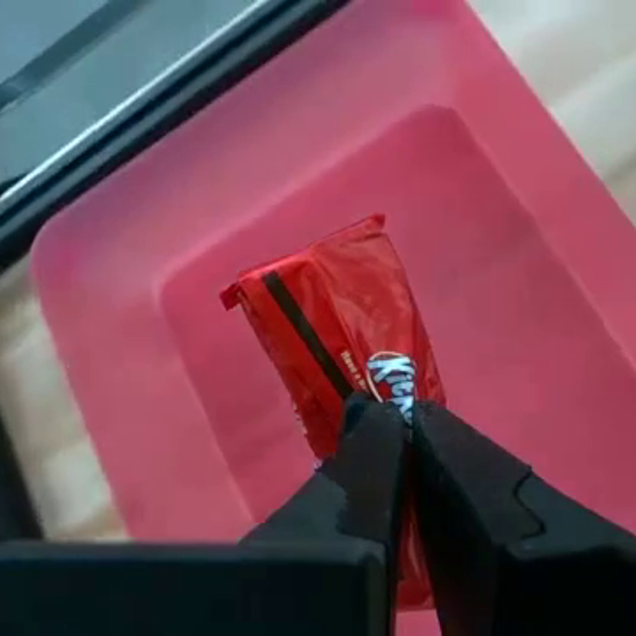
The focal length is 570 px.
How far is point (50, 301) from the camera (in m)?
0.243
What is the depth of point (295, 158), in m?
0.269
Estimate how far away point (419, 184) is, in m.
0.251
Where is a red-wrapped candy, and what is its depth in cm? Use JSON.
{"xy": [322, 327], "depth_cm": 10.9}
